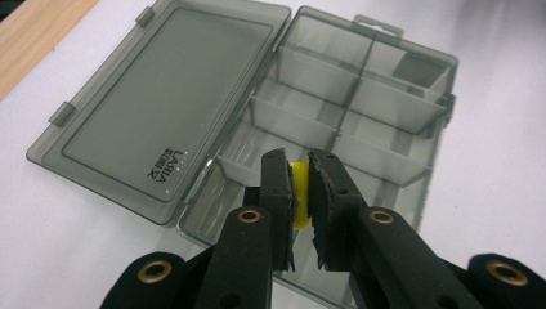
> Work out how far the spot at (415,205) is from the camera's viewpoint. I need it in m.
Maybe 0.211 meters.
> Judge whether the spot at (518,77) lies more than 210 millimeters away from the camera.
yes
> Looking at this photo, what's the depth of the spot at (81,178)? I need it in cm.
19.8 centimeters, roughly.
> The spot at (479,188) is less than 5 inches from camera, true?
no
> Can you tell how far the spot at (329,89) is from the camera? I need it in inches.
Around 9.0 inches.
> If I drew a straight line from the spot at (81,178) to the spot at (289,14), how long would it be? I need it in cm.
Best guess: 20.3 centimeters.
